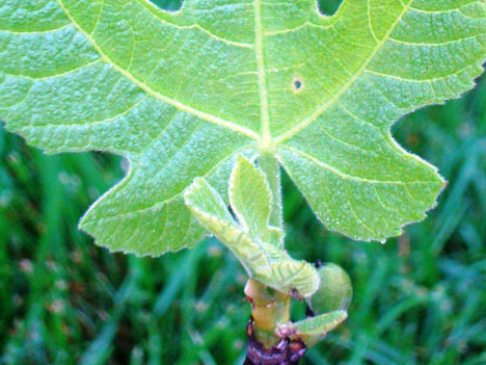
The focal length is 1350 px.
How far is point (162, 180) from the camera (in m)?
0.285
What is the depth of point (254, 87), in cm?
29.4
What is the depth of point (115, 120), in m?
0.286
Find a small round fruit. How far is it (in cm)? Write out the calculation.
Pixel: (331, 290)
Edges: (320, 314), (341, 267)
Apparent span = sqrt((341 - 320)^2 + (314 - 267)^2) = 51 px
Real span: about 1.1 cm
Depth = focal length * real span / apparent span = 1350 * 1.1 / 51 = 29.1 cm
